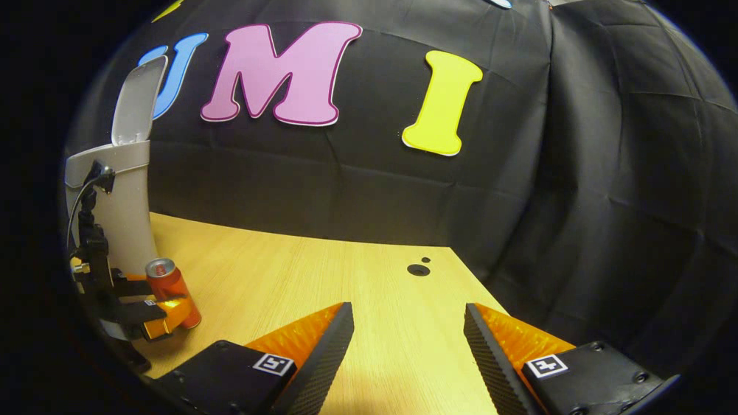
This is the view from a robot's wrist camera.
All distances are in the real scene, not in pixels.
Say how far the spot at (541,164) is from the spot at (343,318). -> Around 0.79 m
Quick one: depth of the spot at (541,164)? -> Around 0.60 m
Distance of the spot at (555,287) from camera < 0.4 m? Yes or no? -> No
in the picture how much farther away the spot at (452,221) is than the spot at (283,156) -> Around 0.14 m
